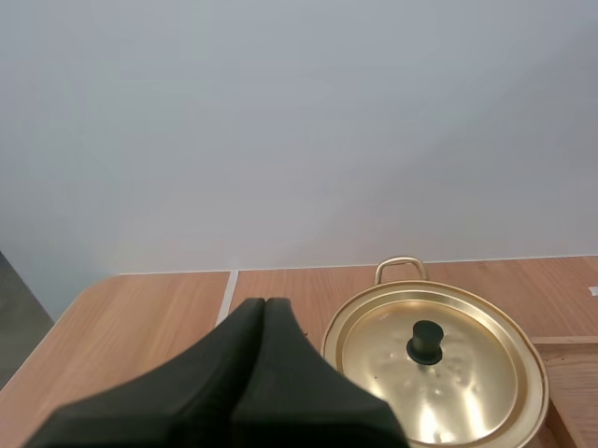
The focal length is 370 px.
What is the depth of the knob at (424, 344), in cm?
27.8
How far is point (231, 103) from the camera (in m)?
0.383
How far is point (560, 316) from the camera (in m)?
0.395
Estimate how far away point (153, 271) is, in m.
0.527
